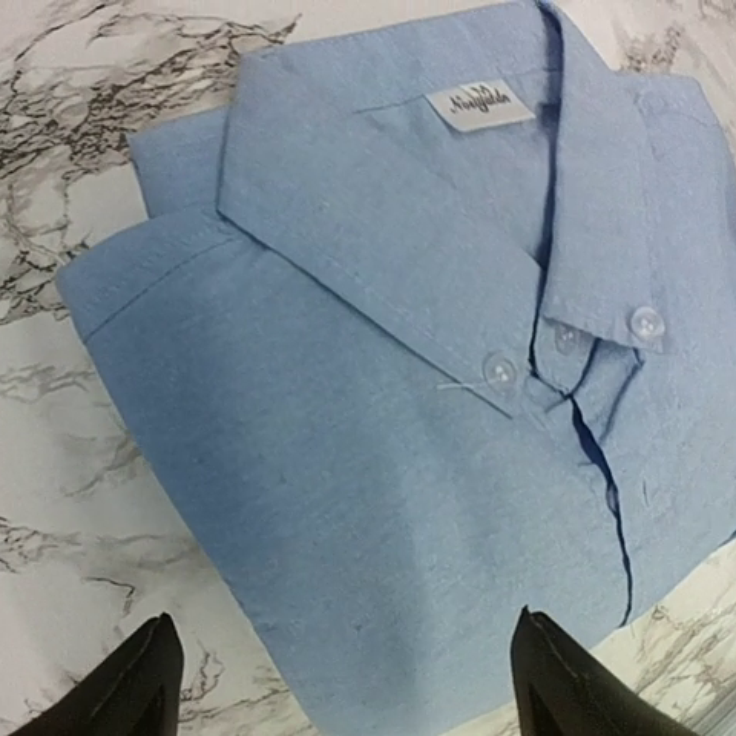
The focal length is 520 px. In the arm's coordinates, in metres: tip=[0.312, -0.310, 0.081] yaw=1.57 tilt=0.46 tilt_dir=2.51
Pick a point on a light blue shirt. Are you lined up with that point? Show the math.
Light blue shirt: pixel (443, 379)
Going straight down, the gripper lands at: (299, 559)
Gap right in the picture ≈ 0.040 m
Gap up in the picture ≈ 0.049 m
Picture right, in the arm's axes = (cos(yaw), sin(yaw)) = (cos(1.57), sin(1.57)) = (0.001, 1.000)
Picture up, in the arm's axes = (-sin(yaw), cos(yaw)) = (-1.000, 0.001)
Move = gap right × picture right + gap up × picture up = 0.040 × (0.001, 1.000) + 0.049 × (-1.000, 0.001) = (-0.049, 0.040) m
Target = tip + move = (0.312, -0.310) + (-0.049, 0.040) = (0.263, -0.270) m
Distance to move = √((-0.049)² + 0.040²) = 0.063 m
Lined up (within 0.02 m)? 0.063 ≥ 0.02, so no
